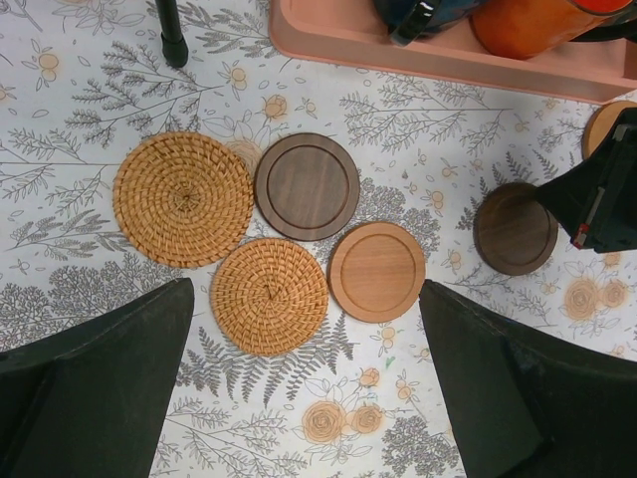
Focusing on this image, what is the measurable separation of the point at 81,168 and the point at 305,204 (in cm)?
17.5

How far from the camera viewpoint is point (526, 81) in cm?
34.8

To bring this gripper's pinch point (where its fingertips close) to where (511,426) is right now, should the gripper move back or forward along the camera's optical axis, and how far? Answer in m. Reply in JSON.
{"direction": "back", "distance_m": 0.065}

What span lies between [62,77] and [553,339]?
34.6 centimetres

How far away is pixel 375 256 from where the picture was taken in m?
0.34

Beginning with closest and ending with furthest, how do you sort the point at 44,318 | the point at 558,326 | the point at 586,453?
1. the point at 586,453
2. the point at 44,318
3. the point at 558,326

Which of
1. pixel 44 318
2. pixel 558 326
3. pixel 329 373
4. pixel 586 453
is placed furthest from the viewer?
pixel 558 326

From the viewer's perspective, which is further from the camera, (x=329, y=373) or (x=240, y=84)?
(x=329, y=373)

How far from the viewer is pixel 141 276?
310mm

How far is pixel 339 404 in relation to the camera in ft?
1.15

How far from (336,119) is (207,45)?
0.392 feet

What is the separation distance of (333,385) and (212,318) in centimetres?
12.4

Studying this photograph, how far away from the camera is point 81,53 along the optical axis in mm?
290

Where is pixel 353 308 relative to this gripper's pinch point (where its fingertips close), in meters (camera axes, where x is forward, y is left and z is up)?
(0.191, -0.039, -0.039)

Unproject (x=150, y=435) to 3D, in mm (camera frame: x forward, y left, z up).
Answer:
(112, 46, -56)

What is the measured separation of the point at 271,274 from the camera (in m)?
0.33

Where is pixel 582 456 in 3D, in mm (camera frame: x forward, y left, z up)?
(65, -46, -36)

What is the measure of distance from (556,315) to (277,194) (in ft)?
1.01

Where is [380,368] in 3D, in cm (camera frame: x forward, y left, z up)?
(35.7, -6.4, -11.6)

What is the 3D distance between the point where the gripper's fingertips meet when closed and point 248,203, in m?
0.18

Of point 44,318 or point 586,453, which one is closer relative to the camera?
point 586,453

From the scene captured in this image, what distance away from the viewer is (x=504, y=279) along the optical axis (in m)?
0.38

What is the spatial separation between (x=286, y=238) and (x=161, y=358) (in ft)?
0.71

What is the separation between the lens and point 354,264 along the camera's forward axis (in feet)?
1.11

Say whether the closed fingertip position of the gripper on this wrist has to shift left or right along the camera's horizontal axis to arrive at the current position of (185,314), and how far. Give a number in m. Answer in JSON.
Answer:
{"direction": "left", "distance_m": 0.044}

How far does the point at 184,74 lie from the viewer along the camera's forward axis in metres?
0.31

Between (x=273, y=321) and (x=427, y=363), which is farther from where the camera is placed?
(x=427, y=363)
